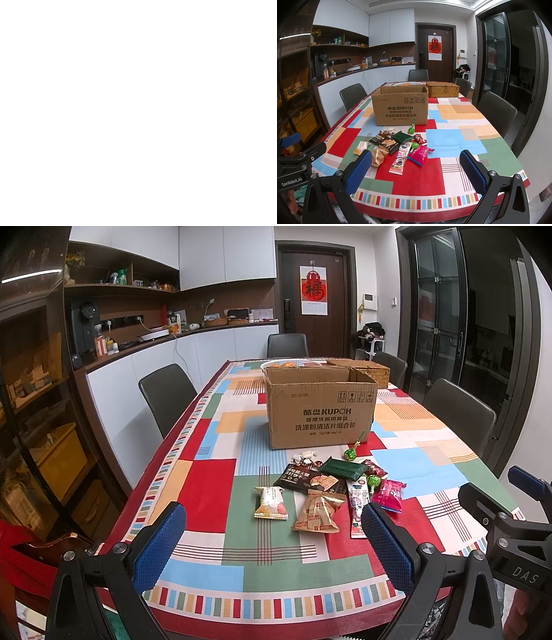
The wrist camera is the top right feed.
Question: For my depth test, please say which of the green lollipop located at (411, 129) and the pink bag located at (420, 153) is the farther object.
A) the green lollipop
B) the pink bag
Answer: A) the green lollipop

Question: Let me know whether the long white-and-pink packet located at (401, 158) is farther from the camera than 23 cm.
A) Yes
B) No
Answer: A) Yes

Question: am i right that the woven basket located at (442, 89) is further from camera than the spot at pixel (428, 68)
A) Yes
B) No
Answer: B) No

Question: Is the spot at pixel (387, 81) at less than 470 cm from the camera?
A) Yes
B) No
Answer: A) Yes

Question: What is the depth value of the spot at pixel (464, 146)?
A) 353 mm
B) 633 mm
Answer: A) 353 mm

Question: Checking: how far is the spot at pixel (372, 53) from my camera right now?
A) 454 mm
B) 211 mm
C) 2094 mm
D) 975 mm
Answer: C) 2094 mm

